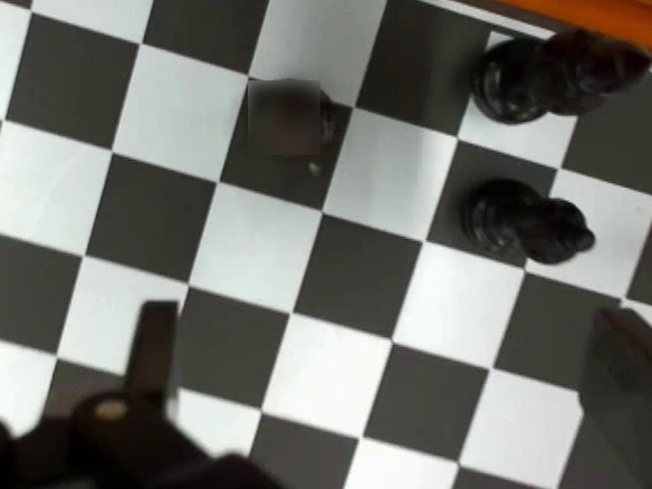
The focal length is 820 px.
I want to know how far pixel [506, 235] is from pixel [500, 309].
[1] 21 millimeters [2] 6 millimeters [3] 39 millimeters [4] 11 millimeters
Answer: [3] 39 millimeters
does pixel [506, 235] exceed 200 millimeters in distance from the camera
[1] No [2] Yes
Answer: [2] Yes
Please report the distance between the lens and pixel [497, 179].
[1] 535 millimeters [2] 310 millimeters [3] 179 millimeters [4] 926 millimeters
Answer: [2] 310 millimeters
How far away does pixel [187, 257] sit from the point where this was shot?
[1] 298 millimeters [2] 156 millimeters [3] 82 millimeters [4] 43 millimeters
Answer: [1] 298 millimeters
I need the actual distance from pixel [497, 179] to pixel [540, 414], not the on-screen one.
[1] 331 millimeters [2] 93 millimeters [3] 142 millimeters [4] 216 millimeters
Answer: [2] 93 millimeters
What's the length of the vector from pixel [441, 351] to pixel [187, 257]?
[1] 103 millimeters [2] 203 millimeters
Answer: [1] 103 millimeters
What's the z-distance of pixel [400, 243] from the camera?
[1] 308 millimeters [2] 73 millimeters [3] 36 millimeters [4] 150 millimeters
Answer: [1] 308 millimeters
Please verify whether the lens is less than 100 millimeters from pixel [500, 309].
[1] Yes [2] No
Answer: [2] No
